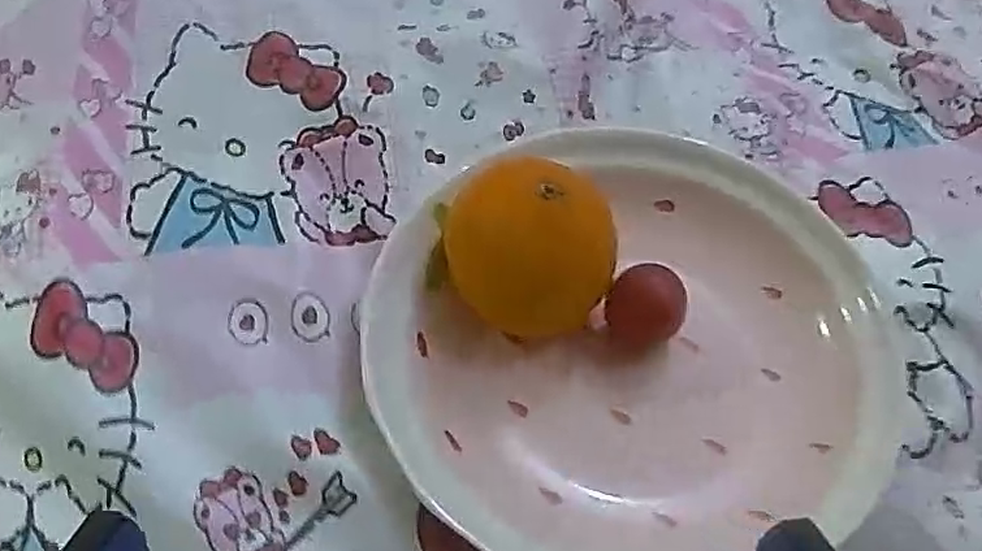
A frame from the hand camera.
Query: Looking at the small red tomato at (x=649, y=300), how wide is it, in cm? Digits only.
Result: 3
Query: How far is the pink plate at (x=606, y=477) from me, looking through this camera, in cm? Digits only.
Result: 27
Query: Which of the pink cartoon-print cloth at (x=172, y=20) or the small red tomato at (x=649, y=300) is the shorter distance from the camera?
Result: small red tomato
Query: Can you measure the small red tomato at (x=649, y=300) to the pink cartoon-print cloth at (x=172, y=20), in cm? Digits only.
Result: 26
